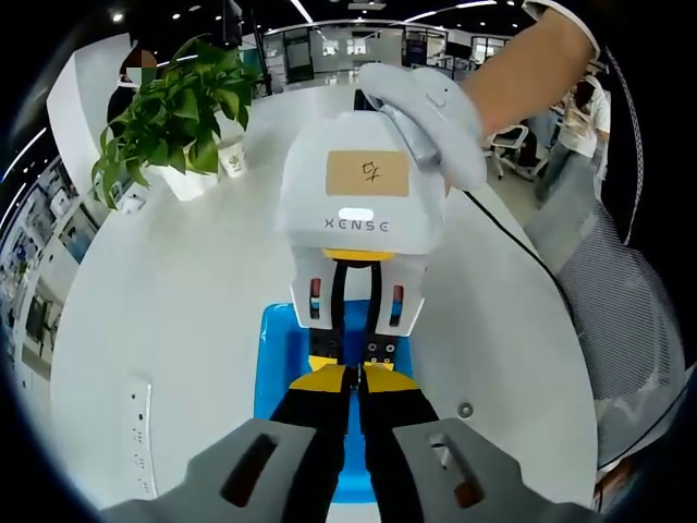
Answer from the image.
- Give the depth of the spot at pixel (x=391, y=326) relative to the camera. Answer in a sentence.
- In camera coordinates, the spot at pixel (x=391, y=326) has a depth of 14.4 centimetres.
- dist the spot at pixel (x=319, y=211) to the spot at pixel (x=391, y=326)? Answer in a sentence.
- Going straight from the spot at pixel (x=319, y=211) to the spot at pixel (x=391, y=326) covers 10.0 centimetres.
- Give an estimate of the distance between the spot at pixel (x=188, y=244) and the spot at pixel (x=503, y=231). Answer in a sentence.
- The vector from the spot at pixel (x=188, y=244) to the spot at pixel (x=503, y=231) has a length of 52.4 centimetres.
- The spot at pixel (x=319, y=211) — depth? Answer in a sentence.
- In camera coordinates, the spot at pixel (x=319, y=211) has a depth of 6.9 centimetres.
- Looking at this photo, what's the depth of the spot at pixel (x=479, y=141)? Answer in a sentence.
- From where the picture was taken, the spot at pixel (x=479, y=141) is about 6.6 centimetres away.
- Depth estimate for the spot at pixel (x=269, y=222), please. Answer in a sentence.
- The range from the camera to the spot at pixel (x=269, y=222) is 33.8 centimetres.
- Estimate how far the spot at pixel (x=479, y=141) lies from the spot at pixel (x=333, y=270) in the physical scene. Answer in a sentence.
- The distance from the spot at pixel (x=333, y=270) to the spot at pixel (x=479, y=141) is 10.7 centimetres.
